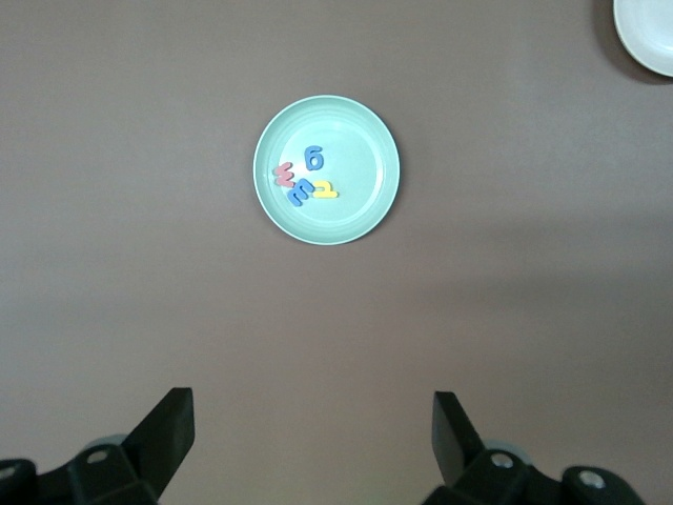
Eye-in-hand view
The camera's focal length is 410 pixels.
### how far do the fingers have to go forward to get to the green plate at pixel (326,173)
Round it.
Something like 42 cm.

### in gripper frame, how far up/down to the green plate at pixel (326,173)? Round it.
The gripper should go 14 cm up.

